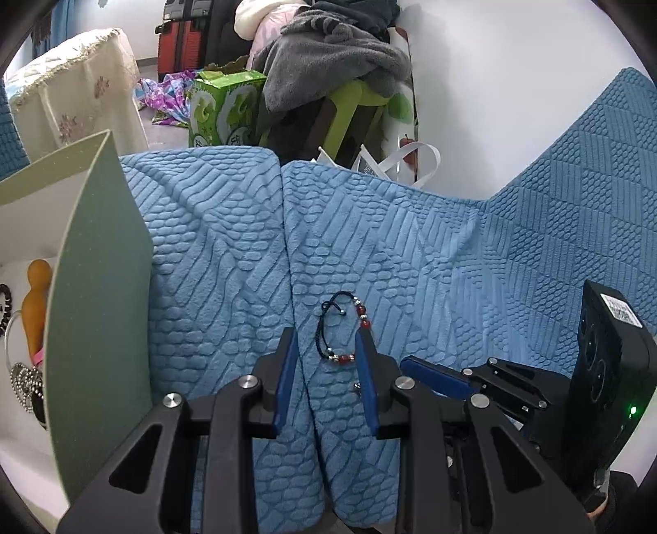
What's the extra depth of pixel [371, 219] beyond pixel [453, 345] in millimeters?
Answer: Approx. 51 mm.
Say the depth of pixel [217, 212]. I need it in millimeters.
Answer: Approx. 198 mm.
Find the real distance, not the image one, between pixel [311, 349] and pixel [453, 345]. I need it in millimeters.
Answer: Approx. 138 mm.
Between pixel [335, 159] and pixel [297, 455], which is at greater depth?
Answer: Pixel [335, 159].
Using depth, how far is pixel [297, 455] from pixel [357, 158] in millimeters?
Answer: Approx. 607 mm.
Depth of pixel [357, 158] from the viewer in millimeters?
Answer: Approx. 579 mm.
